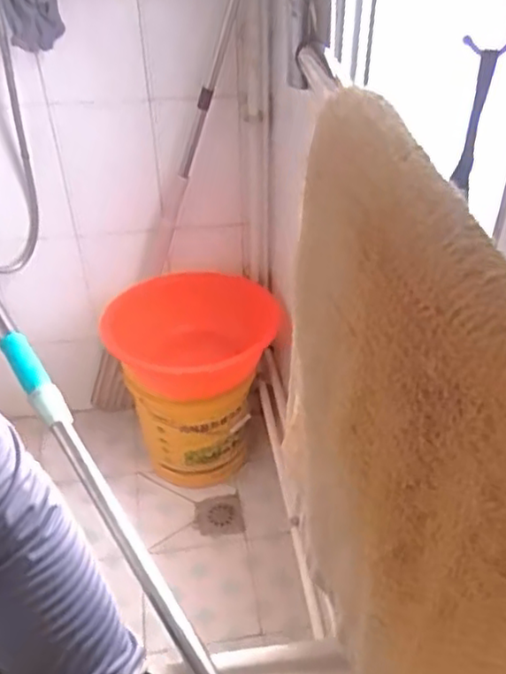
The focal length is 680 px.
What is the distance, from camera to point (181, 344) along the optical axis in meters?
1.59

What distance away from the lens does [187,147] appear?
4.534 feet

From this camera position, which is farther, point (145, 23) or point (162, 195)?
point (162, 195)

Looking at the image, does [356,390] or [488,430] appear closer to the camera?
[488,430]

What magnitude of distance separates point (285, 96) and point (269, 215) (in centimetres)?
32.2

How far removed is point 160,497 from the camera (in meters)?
1.68

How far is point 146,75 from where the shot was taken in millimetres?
1318

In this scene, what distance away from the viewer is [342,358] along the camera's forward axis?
0.27m

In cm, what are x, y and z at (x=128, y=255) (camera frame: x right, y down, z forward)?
(-27.2, -17.7, 154.1)

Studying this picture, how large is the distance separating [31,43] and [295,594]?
119.2 cm

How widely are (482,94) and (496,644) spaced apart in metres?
0.34

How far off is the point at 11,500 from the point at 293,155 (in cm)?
111.5

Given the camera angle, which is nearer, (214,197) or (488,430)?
(488,430)

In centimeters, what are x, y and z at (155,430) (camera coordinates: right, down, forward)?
(-22.4, 21.7, 156.9)

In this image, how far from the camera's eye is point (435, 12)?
0.41 m

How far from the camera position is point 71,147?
1447mm

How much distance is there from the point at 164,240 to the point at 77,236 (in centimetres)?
18.9

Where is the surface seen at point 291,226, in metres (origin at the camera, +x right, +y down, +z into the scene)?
(0.086, -0.241, 1.522)

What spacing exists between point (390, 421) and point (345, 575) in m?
0.11

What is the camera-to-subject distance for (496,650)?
14.4cm

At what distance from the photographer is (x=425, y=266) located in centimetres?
19.1

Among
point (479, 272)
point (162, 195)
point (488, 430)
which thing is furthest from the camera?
point (162, 195)

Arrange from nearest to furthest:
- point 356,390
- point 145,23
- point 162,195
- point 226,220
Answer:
point 356,390 < point 145,23 < point 162,195 < point 226,220
